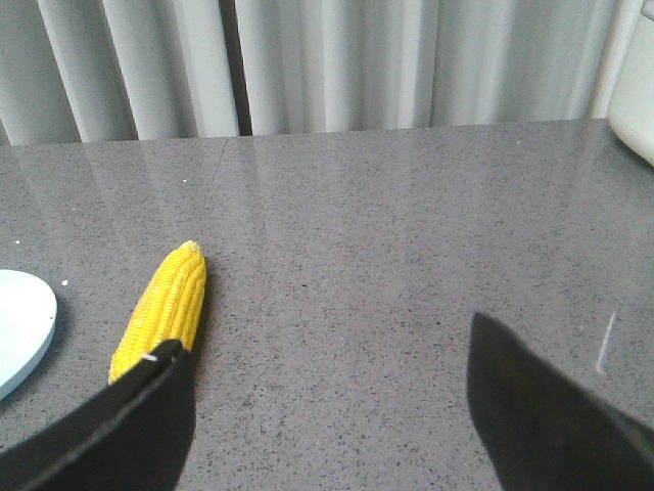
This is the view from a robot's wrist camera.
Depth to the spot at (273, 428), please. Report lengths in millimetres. 347 millimetres
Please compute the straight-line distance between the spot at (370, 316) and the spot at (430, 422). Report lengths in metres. 0.109 metres
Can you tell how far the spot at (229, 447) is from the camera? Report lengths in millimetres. 336 millimetres
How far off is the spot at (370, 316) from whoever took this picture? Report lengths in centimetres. 43.1 centimetres
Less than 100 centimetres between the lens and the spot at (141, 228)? yep
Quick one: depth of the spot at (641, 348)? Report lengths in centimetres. 39.0 centimetres
